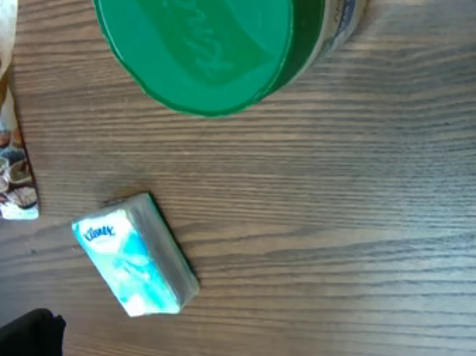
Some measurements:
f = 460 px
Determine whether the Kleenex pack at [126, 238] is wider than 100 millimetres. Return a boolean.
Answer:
False
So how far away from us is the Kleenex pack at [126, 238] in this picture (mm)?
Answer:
Depth: 268 millimetres.
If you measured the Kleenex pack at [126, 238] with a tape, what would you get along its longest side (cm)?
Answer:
I'd put the Kleenex pack at [126, 238] at 7.6 centimetres.
